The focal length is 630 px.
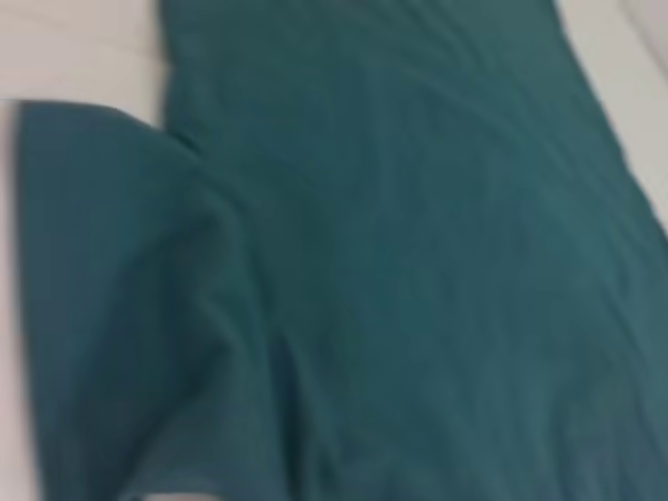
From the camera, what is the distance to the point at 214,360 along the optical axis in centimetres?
26.4

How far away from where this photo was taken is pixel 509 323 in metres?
0.40

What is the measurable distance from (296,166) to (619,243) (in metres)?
0.33

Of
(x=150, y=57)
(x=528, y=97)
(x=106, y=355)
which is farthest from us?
(x=528, y=97)

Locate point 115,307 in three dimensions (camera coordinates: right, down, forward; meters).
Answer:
(-0.086, 0.022, 0.259)

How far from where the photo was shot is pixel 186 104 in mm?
336

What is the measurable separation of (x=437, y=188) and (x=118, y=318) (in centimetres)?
24.9

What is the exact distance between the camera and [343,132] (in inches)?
15.97

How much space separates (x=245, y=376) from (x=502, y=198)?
28.2cm

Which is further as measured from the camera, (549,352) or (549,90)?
(549,90)

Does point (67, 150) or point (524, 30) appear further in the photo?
point (524, 30)

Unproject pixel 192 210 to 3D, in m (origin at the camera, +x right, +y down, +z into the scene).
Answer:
(-0.064, -0.021, 0.301)

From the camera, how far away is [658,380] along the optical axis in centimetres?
46.9

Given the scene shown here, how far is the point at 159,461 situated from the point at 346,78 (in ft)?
0.96

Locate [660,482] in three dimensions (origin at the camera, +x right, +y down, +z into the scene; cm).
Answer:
(21.1, 14.6, 40.7)

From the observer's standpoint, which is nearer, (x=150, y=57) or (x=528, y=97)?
(x=150, y=57)

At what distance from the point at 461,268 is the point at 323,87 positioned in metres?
0.15

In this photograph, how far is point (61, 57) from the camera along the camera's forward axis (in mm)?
308

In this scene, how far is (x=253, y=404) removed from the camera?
0.26 metres

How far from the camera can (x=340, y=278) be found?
0.34 m

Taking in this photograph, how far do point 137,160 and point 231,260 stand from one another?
0.07 meters

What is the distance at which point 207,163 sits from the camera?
0.32m

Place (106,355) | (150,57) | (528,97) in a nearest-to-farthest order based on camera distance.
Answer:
(106,355)
(150,57)
(528,97)
